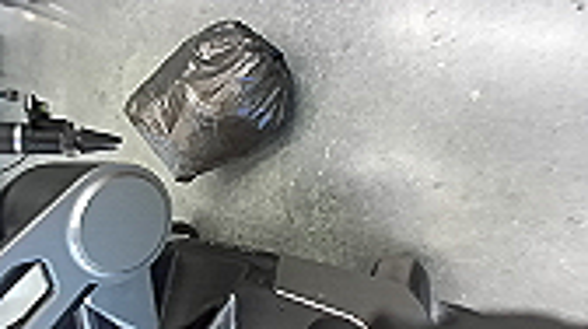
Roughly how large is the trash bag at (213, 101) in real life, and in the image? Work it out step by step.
Actual size ~ 31.4 cm
Edge pixels: (155, 146), (277, 52)
Apparent size = sqrt((277 - 155)**2 + (146 - 52)**2) = 154 px
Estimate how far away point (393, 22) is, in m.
0.612
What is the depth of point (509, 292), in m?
0.494
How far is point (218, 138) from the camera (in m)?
0.631
